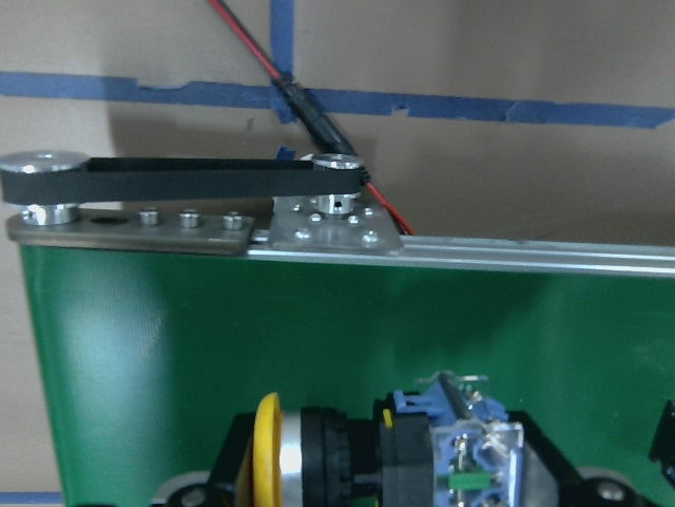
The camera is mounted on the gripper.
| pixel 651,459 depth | 21.4 cm |
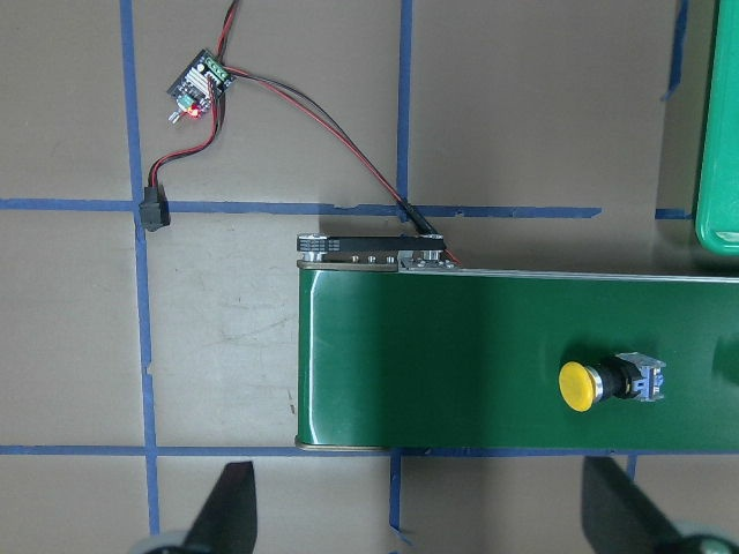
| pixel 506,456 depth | 53.4 cm |
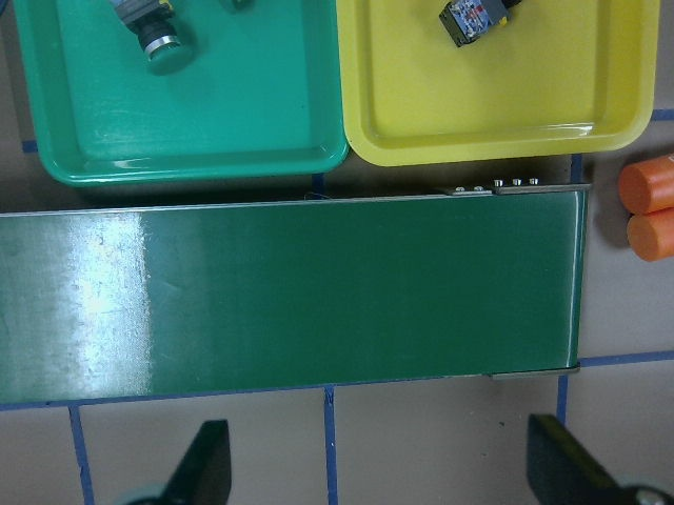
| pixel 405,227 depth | 37.8 cm |
